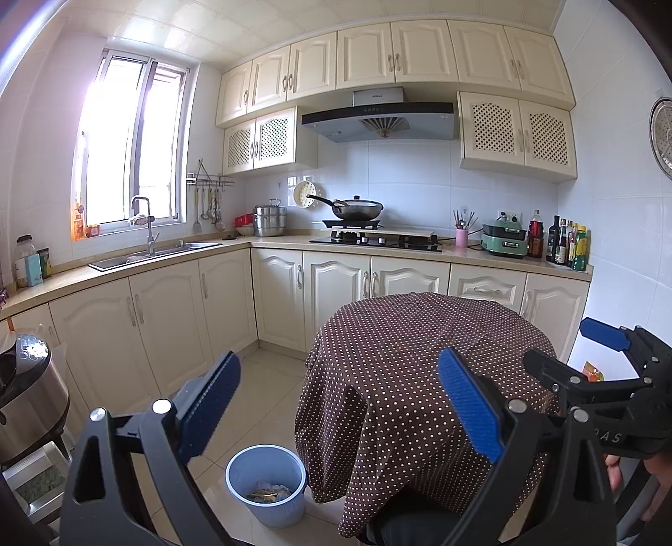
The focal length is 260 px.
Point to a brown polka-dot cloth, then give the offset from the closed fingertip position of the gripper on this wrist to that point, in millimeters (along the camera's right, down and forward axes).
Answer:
[424, 368], offset (154, 122, 293)

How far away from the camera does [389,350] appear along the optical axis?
49.2 cm

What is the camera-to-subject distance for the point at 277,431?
1.059 meters

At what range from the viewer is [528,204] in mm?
1351

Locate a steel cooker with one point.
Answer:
[25, 395]

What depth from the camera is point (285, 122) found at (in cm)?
161.3

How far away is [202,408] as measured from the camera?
83 mm

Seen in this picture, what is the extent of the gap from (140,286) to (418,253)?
1.333 metres

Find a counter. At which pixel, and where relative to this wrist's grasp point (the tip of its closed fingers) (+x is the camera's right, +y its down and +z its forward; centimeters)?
(168, 261), offset (-82.8, -13.0, 93.6)

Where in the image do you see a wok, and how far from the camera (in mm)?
[356,208], 1522 mm

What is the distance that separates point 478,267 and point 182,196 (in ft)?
6.680

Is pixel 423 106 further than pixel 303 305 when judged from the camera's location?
No

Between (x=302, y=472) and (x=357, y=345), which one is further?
(x=302, y=472)

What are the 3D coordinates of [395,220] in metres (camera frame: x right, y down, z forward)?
(0.402, -0.424, 1.771)

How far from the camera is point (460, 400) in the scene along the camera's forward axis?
97 mm

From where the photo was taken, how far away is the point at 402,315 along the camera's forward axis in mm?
671

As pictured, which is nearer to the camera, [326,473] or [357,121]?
[326,473]

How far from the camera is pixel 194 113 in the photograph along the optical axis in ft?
4.958

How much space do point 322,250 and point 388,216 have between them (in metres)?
0.639

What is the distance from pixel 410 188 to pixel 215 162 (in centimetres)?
158.0

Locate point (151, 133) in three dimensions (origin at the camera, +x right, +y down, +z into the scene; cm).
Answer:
(-141.6, -111.4, 134.1)

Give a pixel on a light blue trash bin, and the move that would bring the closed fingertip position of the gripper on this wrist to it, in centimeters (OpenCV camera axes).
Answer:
(266, 482), offset (-26.3, 70.0, 57.2)
